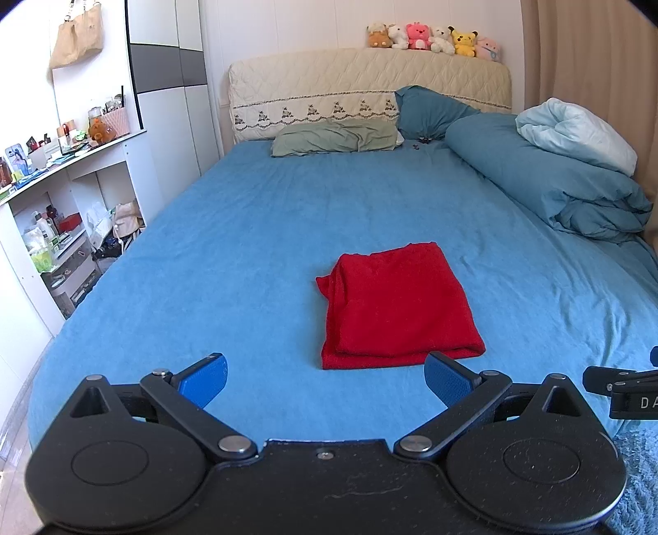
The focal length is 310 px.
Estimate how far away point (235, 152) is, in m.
1.489
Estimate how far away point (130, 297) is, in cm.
55.6
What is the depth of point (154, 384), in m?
0.083
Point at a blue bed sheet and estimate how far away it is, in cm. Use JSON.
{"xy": [246, 255], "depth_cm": 66.0}
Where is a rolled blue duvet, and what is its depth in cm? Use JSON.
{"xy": [547, 181], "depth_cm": 66.7}
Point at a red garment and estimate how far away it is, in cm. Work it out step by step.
Location: (394, 309)
Edges: (326, 316), (466, 297)
Apparent size = sqrt((466 - 326)**2 + (316 - 297)**2) = 141 px
Actual size ~ 23.0 cm
Distance = focal length * actual size / apparent size = 310 * 23.0 / 141 = 50.6 cm
